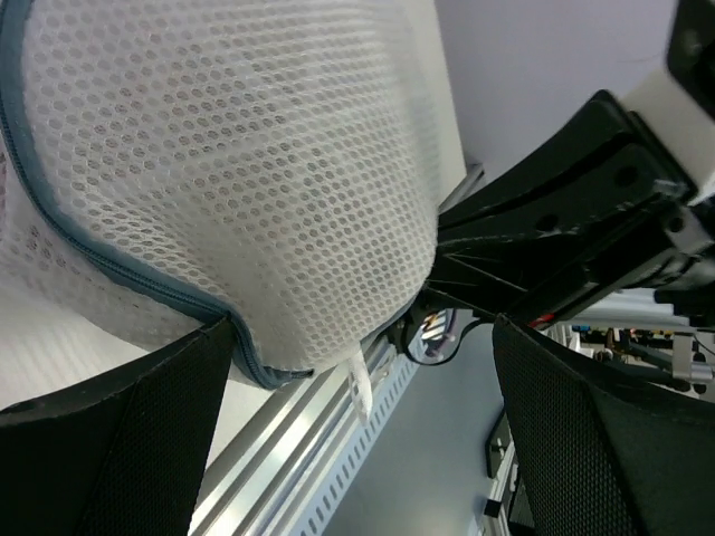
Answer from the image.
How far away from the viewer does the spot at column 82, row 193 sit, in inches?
The range from the camera to the spot at column 82, row 193 is 4.4 inches.
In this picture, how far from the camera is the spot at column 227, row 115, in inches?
The depth of the spot at column 227, row 115 is 5.0 inches.
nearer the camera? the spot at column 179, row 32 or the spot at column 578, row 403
The spot at column 179, row 32 and the spot at column 578, row 403 differ in depth, and the closer of them is the spot at column 578, row 403.
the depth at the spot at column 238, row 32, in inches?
The estimated depth of the spot at column 238, row 32 from the camera is 5.0 inches.
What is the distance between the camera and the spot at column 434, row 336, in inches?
The range from the camera to the spot at column 434, row 336 is 22.0 inches.
